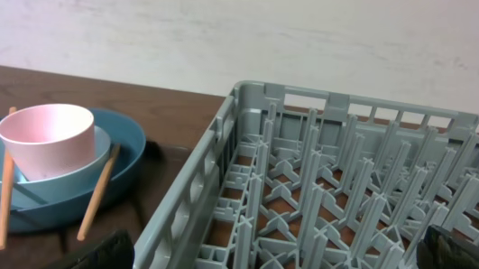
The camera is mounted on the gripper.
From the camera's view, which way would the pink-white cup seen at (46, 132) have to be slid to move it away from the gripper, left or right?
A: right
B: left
B
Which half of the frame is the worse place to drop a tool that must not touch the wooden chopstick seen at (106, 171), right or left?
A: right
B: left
B
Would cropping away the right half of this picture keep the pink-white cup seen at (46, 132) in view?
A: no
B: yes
B
